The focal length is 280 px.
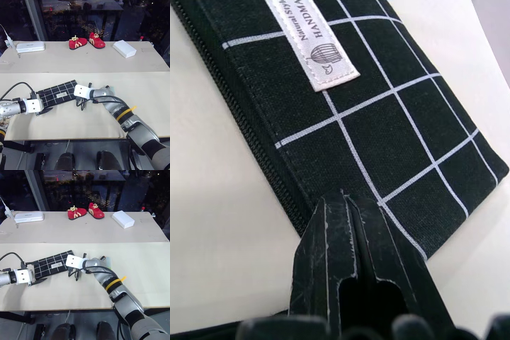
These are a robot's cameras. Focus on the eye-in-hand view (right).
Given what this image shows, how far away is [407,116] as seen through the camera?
0.462 ft

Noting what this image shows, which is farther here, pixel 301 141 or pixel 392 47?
pixel 392 47

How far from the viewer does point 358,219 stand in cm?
7.7

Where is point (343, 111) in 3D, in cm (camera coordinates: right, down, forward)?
(0.1, -2.5, 12.1)

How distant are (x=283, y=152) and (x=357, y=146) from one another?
0.108 ft

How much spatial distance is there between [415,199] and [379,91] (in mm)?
54

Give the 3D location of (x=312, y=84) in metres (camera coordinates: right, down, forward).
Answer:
(-0.011, -0.035, 0.116)

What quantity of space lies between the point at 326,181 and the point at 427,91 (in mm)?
84

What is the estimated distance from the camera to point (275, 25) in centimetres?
11.5

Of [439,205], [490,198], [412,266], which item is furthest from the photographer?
[490,198]

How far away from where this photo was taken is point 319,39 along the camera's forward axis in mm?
125

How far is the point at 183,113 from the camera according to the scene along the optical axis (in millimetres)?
105

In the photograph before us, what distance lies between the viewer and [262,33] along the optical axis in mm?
112

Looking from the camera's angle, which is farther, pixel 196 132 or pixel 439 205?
pixel 439 205

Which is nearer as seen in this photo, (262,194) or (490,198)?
(262,194)

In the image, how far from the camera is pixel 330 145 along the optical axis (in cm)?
11.3

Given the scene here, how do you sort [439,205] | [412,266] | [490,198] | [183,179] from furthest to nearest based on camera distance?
[490,198] > [439,205] > [183,179] > [412,266]

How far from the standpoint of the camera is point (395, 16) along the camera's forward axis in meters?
0.163

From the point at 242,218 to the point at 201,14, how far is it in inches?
3.14

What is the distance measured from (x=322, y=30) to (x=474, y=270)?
0.145 meters

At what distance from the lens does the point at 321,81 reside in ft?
0.389

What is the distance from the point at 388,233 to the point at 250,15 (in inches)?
3.99

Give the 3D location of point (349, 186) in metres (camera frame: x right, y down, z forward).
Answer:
(0.004, 0.006, 0.112)
